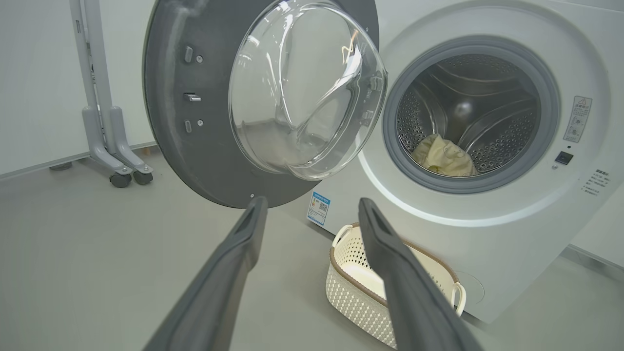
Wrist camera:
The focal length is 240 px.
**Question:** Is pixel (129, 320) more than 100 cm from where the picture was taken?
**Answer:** No.

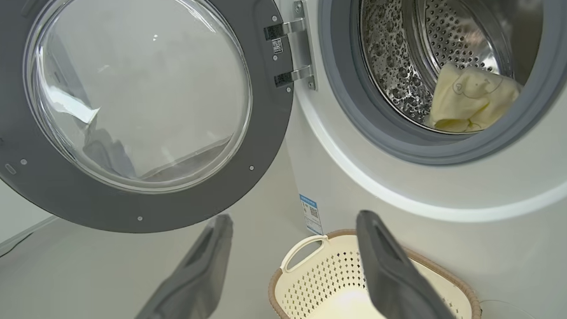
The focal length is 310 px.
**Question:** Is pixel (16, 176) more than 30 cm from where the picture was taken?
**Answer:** Yes.

